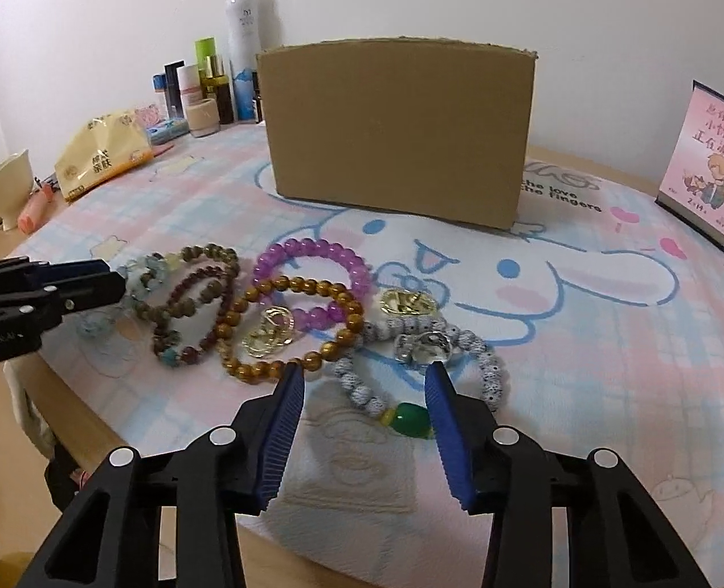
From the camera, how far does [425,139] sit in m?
0.19

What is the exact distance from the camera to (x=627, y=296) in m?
0.17

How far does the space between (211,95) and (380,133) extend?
40.3 cm

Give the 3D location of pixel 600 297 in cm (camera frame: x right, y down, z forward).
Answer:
(14.2, 0.3, 17.5)

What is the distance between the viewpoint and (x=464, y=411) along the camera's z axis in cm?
9.1

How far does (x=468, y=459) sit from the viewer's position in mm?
72

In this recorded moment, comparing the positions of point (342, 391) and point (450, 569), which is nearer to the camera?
point (450, 569)

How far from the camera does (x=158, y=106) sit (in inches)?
19.83

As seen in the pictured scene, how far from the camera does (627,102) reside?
0.980 ft

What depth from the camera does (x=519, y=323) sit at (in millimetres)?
164

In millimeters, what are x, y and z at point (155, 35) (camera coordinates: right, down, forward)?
(-409, -505, 454)

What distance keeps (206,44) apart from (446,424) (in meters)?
0.59

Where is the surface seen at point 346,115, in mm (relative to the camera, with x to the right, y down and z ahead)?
(-10, -110, 195)

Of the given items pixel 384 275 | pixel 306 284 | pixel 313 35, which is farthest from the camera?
pixel 313 35

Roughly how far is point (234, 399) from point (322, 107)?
0.17m

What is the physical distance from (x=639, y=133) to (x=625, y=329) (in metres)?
0.35

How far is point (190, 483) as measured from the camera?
0.190 ft

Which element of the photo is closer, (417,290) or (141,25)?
(417,290)

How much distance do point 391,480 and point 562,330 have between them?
0.374 ft

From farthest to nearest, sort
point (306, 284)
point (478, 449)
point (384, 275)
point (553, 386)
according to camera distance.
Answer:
point (384, 275)
point (306, 284)
point (553, 386)
point (478, 449)

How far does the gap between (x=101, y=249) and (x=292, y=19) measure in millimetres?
429

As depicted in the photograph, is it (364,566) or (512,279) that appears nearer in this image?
(364,566)

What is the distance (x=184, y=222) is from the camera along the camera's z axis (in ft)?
0.79
